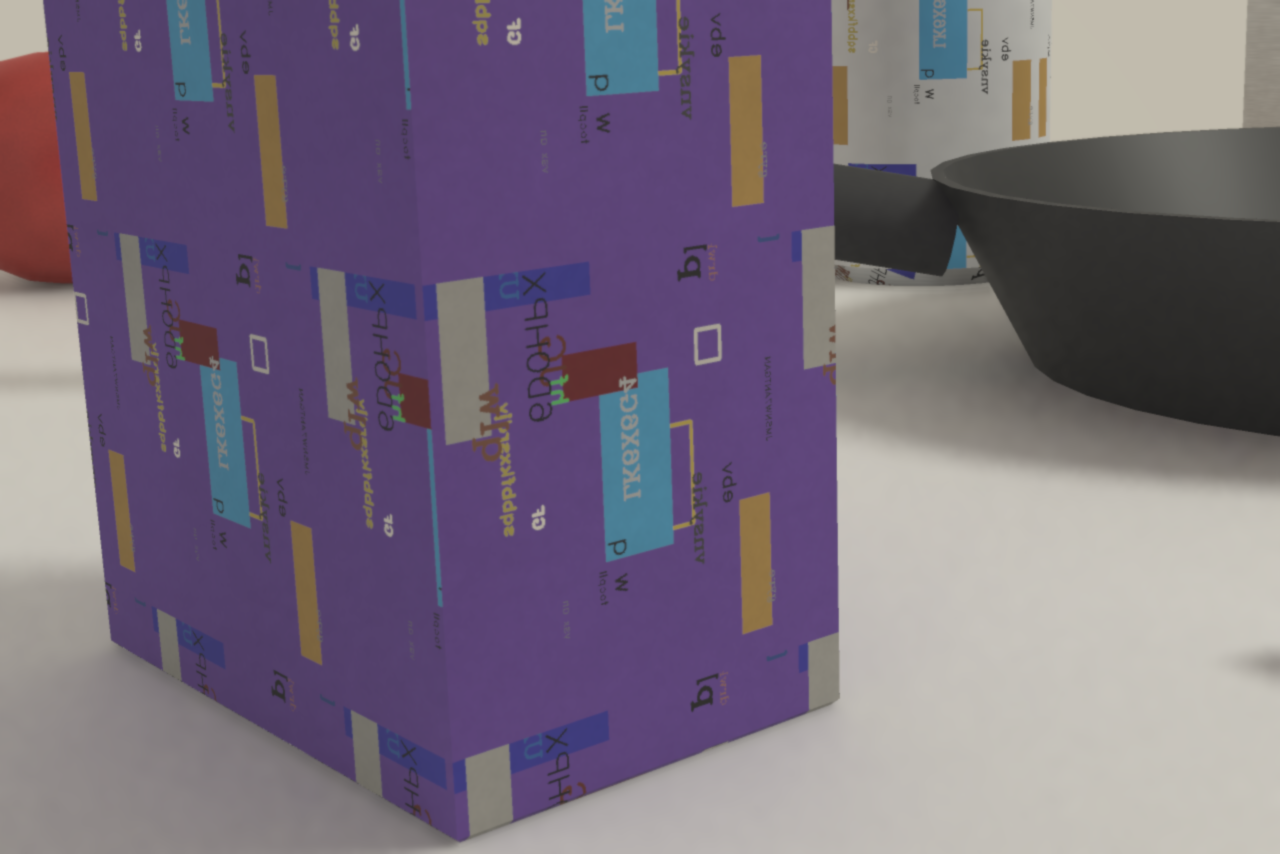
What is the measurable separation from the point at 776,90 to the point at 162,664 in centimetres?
11.5

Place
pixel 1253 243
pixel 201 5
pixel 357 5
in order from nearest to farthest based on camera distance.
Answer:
1. pixel 357 5
2. pixel 201 5
3. pixel 1253 243

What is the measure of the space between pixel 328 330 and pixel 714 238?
0.04 m

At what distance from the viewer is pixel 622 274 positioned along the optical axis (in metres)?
0.20

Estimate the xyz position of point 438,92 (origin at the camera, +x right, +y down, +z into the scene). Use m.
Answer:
(-0.020, -0.033, 0.180)

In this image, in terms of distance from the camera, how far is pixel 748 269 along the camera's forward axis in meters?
0.21

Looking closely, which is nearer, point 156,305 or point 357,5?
point 357,5

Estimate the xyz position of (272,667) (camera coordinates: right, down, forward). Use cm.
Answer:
(-4.5, 2.9, 22.4)

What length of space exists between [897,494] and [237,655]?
13.8 cm

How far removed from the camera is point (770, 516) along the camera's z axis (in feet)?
0.72

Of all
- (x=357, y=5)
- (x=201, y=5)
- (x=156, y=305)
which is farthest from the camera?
(x=156, y=305)

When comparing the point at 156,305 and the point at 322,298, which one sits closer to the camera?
the point at 322,298

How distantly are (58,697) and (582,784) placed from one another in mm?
80

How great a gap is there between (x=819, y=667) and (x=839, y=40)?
353mm

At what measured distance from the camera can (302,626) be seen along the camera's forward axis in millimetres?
215

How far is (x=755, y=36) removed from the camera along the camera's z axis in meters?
0.20

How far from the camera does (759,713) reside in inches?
8.76

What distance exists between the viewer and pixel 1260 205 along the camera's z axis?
1.718ft

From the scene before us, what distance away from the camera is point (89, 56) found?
9.23 inches

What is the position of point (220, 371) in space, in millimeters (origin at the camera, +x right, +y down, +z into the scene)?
(-50, -7, 221)

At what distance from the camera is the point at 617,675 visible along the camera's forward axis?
0.21 meters

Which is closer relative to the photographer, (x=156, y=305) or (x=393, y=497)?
(x=393, y=497)

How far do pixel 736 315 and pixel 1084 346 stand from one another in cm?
19.6
